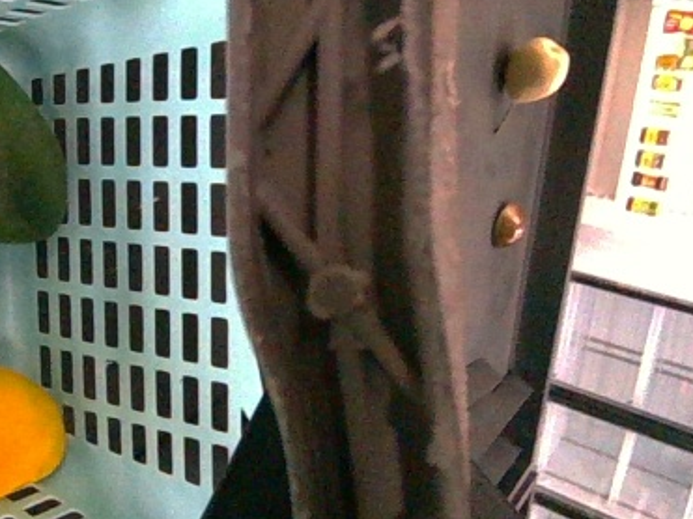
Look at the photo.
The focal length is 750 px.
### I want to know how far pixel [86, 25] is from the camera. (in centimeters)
About 29.3 cm

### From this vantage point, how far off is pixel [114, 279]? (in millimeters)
About 318 mm

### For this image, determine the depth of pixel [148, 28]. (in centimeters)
About 28.0 cm

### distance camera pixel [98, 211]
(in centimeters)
About 31.6 cm

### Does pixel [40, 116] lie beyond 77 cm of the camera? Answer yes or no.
No

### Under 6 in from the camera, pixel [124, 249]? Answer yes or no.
No

